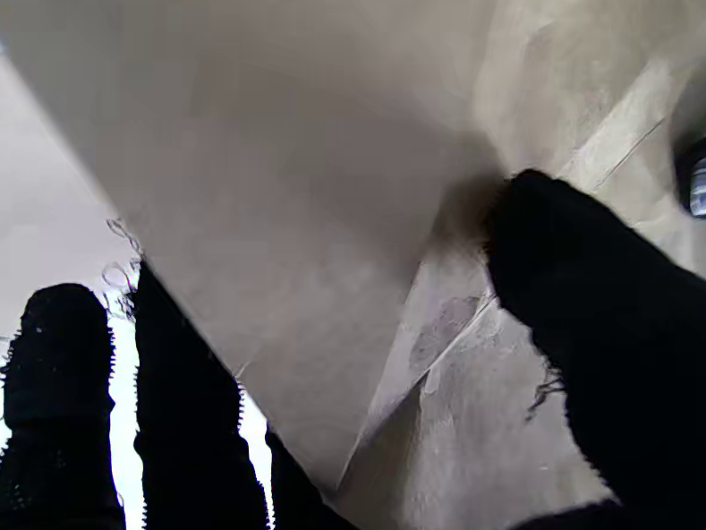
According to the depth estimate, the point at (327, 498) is 10.0 centimetres from the camera.
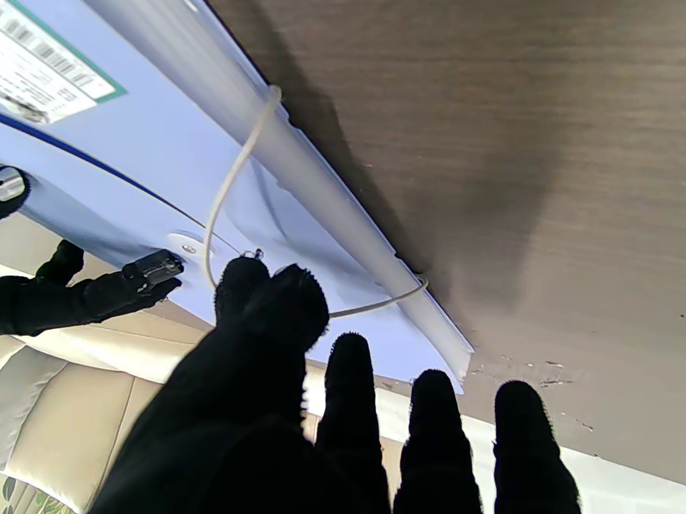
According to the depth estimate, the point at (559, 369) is 23.3 centimetres from the camera.
